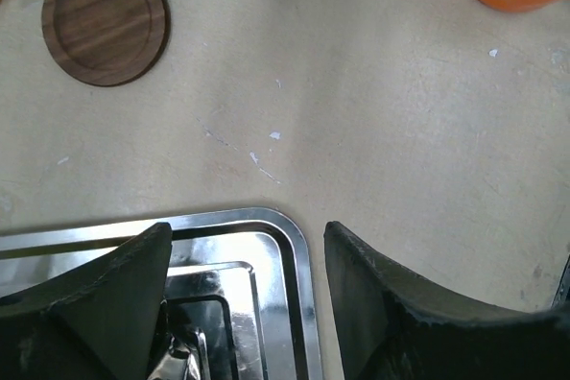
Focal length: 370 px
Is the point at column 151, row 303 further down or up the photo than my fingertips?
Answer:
down
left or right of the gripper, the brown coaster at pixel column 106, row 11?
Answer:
left
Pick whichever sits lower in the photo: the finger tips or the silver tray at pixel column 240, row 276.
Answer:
the silver tray at pixel column 240, row 276
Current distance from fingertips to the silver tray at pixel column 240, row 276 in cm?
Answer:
13.9 centimetres
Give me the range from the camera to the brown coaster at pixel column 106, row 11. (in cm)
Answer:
25.9 centimetres
